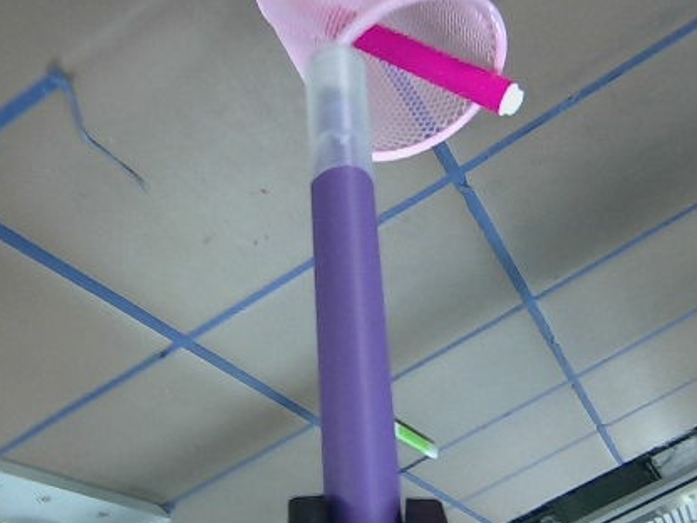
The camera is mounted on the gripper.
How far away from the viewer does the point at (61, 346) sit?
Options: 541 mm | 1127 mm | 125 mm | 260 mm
541 mm
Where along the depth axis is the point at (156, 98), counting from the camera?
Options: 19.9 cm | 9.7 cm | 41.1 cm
41.1 cm
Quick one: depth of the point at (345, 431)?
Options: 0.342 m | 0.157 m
0.157 m
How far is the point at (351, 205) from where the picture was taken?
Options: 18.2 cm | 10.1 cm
18.2 cm
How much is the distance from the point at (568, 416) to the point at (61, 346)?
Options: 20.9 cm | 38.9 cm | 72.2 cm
72.2 cm
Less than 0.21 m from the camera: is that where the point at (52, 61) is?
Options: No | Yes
No
